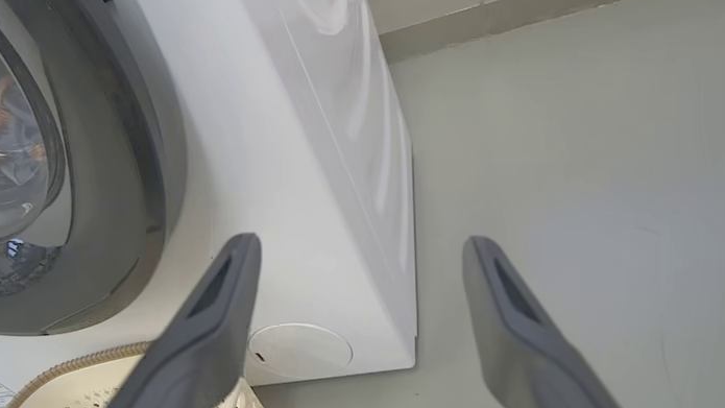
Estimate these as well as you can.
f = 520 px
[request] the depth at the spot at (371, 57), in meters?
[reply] Looks like 0.568 m.
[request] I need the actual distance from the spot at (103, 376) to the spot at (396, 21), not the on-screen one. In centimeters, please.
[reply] It's about 76.8 cm.
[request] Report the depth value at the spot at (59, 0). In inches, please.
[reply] 9.4 in or so.
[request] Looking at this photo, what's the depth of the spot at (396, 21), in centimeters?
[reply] I'd estimate 96.4 cm.
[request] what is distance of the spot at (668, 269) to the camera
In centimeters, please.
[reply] 51.5 cm from the camera.
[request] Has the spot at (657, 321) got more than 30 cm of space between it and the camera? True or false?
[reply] True.
